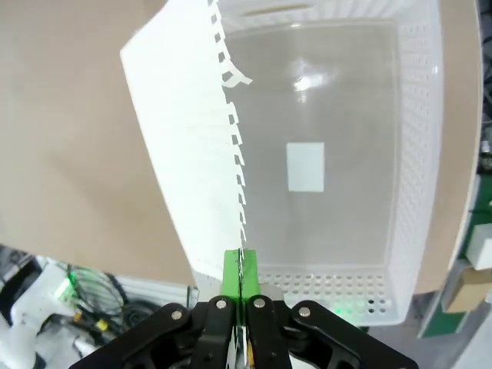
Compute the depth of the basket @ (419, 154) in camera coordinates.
roughly 18.5 centimeters
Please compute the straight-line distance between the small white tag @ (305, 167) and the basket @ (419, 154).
roughly 11.0 centimeters
